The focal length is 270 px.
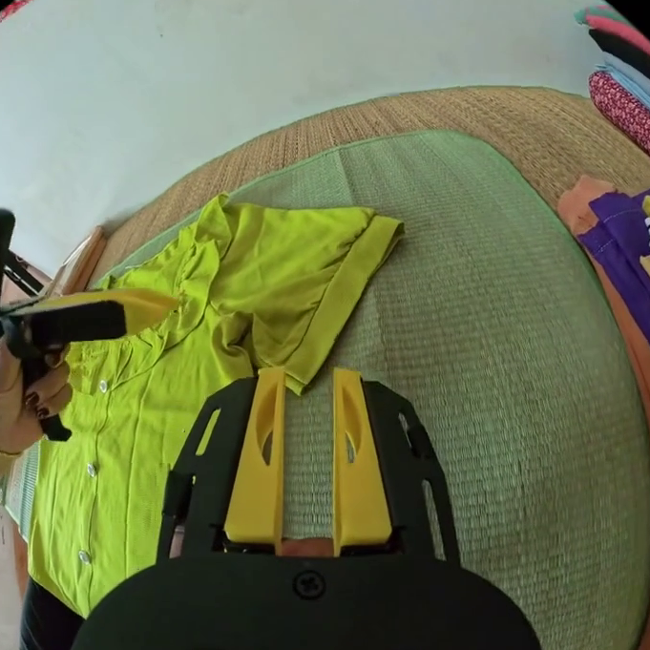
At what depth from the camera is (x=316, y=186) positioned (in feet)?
1.32

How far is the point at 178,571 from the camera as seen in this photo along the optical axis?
3.3cm

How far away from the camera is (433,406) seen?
0.607 feet

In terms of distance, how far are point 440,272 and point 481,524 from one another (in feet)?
0.70

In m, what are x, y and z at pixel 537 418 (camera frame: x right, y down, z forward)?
(0.159, 0.060, 0.152)

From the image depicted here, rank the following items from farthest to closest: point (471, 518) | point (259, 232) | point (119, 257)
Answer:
1. point (119, 257)
2. point (259, 232)
3. point (471, 518)

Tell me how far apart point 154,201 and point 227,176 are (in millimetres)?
374

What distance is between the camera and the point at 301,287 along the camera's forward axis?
0.941ft

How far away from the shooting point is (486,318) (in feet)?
0.68

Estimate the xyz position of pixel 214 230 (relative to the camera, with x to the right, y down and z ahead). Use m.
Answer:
(-0.180, -0.163, 0.415)

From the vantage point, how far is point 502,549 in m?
0.11

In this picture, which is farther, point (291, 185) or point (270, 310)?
point (291, 185)

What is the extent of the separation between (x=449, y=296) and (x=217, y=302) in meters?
0.27

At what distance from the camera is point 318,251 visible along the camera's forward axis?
1.028 feet

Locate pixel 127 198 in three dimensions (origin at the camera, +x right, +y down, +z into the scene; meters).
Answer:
(-0.669, -0.481, 0.741)

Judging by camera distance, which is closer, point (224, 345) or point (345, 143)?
point (224, 345)

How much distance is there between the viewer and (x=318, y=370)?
23.1cm

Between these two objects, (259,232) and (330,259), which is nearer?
(330,259)

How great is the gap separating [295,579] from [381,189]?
1.295 ft

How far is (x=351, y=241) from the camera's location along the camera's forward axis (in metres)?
0.30

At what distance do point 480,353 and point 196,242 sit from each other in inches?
17.04

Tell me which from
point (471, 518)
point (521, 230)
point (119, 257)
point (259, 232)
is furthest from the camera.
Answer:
point (119, 257)

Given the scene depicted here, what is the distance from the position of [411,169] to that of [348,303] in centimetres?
25.0
